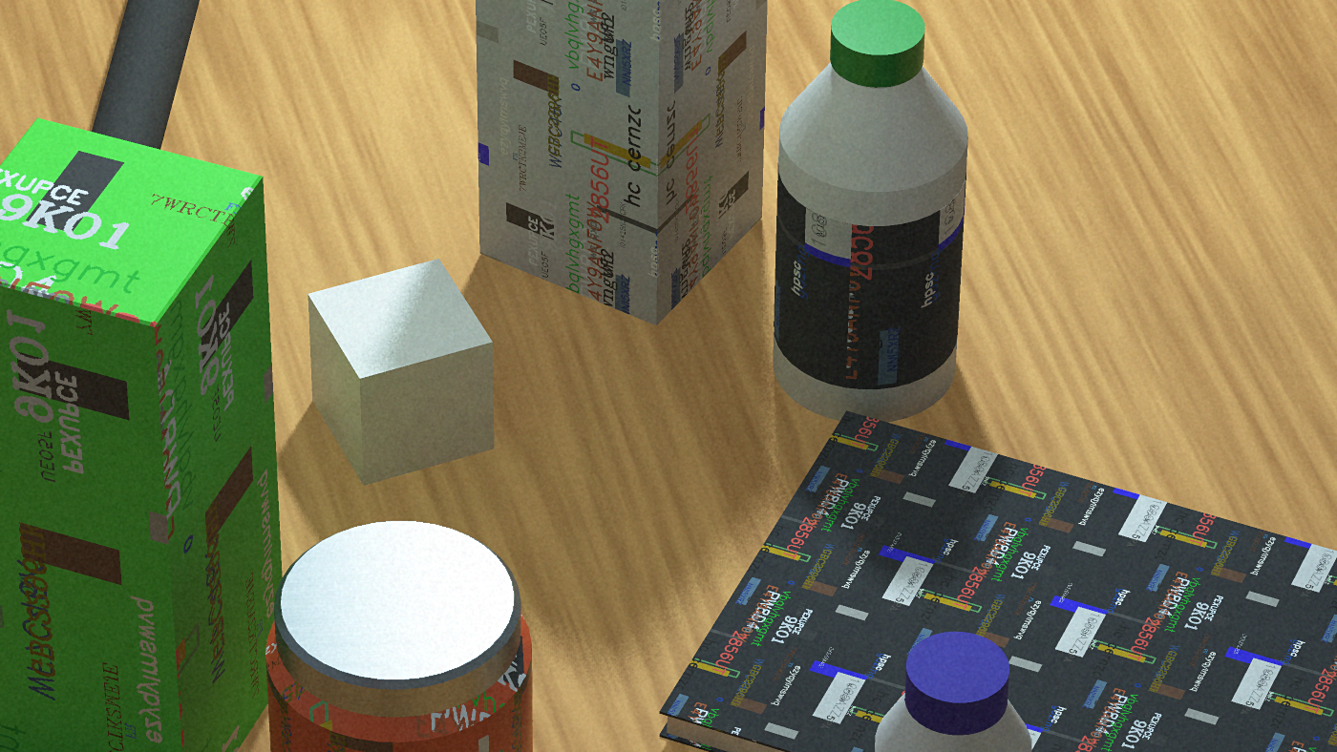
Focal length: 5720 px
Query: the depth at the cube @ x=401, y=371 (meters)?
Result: 1.84 metres
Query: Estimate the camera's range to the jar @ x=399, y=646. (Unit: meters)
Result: 1.64 metres
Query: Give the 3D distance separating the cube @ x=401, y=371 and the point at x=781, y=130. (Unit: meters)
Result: 0.15 metres
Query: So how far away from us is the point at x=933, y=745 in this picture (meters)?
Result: 1.66 metres
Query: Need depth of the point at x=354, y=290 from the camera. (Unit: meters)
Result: 1.87 metres
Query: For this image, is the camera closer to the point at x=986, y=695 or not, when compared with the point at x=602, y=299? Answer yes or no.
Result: yes
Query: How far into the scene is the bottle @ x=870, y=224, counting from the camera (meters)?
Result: 1.83 metres
